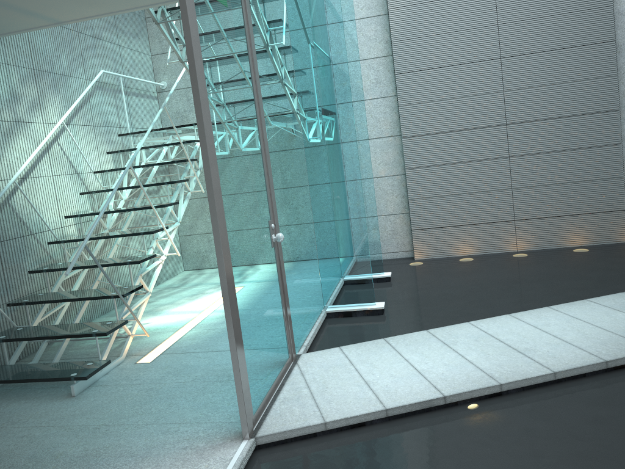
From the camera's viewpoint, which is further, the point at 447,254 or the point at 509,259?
the point at 447,254

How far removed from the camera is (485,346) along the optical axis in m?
2.87

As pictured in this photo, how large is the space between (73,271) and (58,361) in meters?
0.90

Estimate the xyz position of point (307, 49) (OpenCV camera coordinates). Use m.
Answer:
(-0.04, -1.15, 3.74)

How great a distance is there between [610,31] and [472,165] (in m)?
1.68

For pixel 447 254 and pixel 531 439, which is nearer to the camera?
pixel 531 439

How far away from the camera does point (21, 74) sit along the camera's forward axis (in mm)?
3935

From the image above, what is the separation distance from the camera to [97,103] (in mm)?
4852

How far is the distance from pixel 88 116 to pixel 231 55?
2710 millimetres

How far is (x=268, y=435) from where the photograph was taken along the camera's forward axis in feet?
7.31

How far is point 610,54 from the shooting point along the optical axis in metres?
4.93

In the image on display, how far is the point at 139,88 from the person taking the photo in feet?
18.4

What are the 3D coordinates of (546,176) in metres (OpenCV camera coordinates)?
(2.23, -0.38, 5.15)

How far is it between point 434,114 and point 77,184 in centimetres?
331

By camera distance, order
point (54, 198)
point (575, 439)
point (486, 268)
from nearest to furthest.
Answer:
point (575, 439)
point (54, 198)
point (486, 268)

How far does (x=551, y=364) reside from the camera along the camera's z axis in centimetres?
255

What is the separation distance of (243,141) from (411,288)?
7.89 ft

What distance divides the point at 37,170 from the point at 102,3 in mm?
1764

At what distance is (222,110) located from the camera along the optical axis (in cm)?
231

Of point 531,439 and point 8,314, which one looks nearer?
point 531,439

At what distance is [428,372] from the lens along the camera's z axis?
104 inches

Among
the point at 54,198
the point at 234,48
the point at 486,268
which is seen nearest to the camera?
the point at 234,48

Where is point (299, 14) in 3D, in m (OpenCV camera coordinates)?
(-0.09, -1.39, 3.72)
